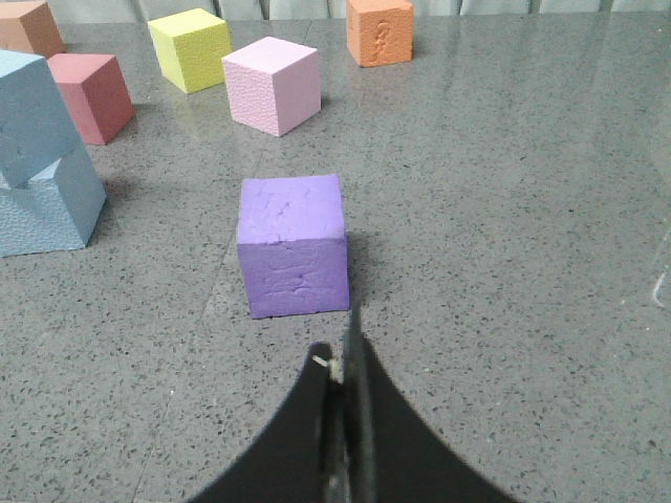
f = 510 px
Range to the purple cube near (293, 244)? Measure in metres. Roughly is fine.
about 0.27 m
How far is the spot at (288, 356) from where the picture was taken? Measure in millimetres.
about 284 mm
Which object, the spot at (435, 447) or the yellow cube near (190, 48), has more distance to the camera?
the yellow cube near (190, 48)
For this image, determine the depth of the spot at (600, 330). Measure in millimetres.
about 286 mm
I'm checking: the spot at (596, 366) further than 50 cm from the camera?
no
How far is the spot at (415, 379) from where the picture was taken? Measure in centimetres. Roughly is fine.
about 27 cm
